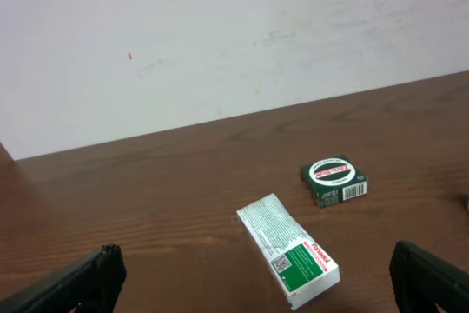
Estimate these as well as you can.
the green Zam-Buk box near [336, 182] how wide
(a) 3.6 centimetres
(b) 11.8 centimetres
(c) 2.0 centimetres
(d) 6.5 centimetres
(d) 6.5 centimetres
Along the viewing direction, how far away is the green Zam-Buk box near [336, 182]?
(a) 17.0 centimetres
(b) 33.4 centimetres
(b) 33.4 centimetres
